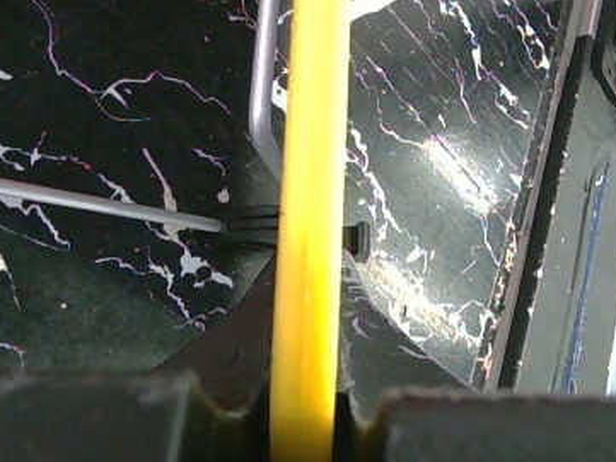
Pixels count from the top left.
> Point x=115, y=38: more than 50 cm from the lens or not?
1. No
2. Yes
1
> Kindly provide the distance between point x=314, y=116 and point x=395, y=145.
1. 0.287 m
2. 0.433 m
1
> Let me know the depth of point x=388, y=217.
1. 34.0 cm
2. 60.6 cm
1
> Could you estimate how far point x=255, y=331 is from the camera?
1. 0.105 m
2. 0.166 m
1
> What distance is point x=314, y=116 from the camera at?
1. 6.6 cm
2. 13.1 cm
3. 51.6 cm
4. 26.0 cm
1
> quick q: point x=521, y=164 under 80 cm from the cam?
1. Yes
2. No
1
